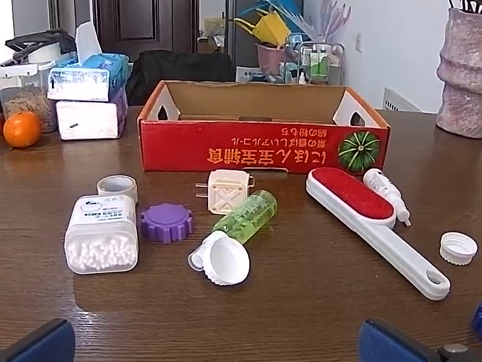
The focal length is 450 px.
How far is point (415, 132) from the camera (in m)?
0.762
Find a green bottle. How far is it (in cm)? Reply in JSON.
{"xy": [246, 216], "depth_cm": 43.6}
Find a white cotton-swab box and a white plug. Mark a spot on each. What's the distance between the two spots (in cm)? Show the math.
White cotton-swab box: pixel (102, 232), depth ≈ 38.4 cm
White plug: pixel (228, 190), depth ≈ 47.9 cm
Offset across the image ≈ 12.0 cm
Depth offset = 47.9 - 38.4 = 9.5 cm
Straight-line distance = √(offset across the image² + depth offset²) = √(12.0² + 9.5²) = 15.3 cm
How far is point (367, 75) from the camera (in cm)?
193.6
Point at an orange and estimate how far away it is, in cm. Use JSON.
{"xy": [21, 128], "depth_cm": 65.1}
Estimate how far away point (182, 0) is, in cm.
450.2
